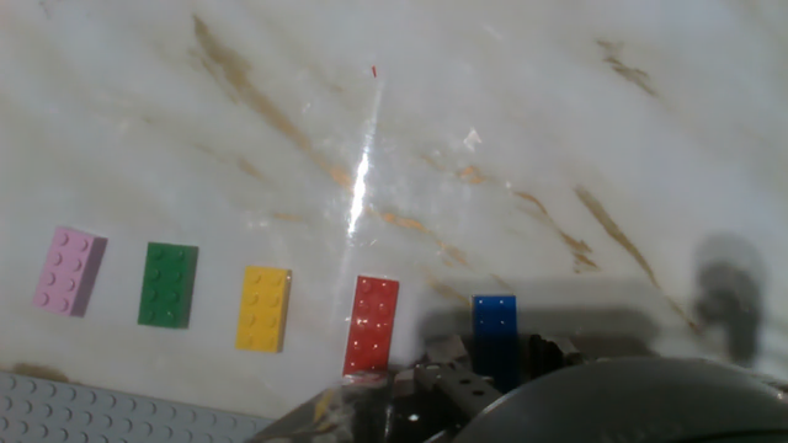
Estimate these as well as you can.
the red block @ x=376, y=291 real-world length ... 3.6 cm
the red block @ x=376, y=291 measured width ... 1.6 cm
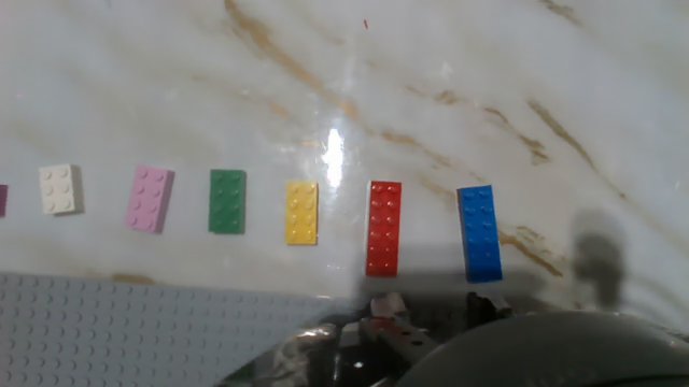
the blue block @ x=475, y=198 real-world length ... 4.8 cm
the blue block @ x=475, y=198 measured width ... 1.7 cm
